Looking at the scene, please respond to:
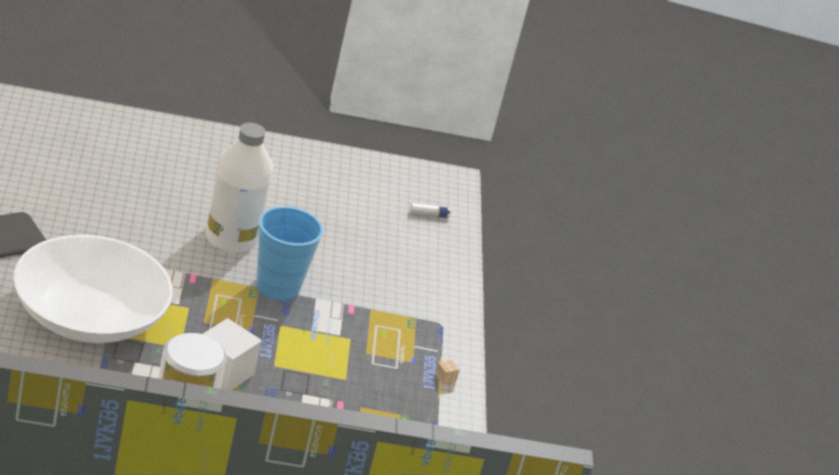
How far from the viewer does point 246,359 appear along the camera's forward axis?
238.2 cm

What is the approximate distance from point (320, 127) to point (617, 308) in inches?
29.01

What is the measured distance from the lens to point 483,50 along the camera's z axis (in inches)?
171.31

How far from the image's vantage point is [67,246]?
2477 mm

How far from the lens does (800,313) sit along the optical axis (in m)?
4.213

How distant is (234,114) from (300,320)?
6.216 ft

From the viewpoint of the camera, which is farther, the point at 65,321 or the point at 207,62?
the point at 207,62

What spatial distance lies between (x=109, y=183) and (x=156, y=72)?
1800 mm

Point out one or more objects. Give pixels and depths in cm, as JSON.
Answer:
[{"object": "cube", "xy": [447, 371], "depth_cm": 246.3}, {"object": "battery", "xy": [429, 210], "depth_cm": 273.1}]

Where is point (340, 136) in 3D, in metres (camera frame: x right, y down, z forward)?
(-0.159, -0.205, 4.379)

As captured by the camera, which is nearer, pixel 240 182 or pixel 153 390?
pixel 153 390

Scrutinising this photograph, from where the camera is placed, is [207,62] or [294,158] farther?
[207,62]

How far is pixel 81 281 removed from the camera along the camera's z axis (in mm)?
2476

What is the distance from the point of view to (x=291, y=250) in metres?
2.483

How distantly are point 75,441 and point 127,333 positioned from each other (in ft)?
1.635

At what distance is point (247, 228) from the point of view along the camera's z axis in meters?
2.578

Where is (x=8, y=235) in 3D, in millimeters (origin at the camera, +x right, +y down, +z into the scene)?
(-476, -3, 2515)

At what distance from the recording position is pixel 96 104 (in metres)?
2.788
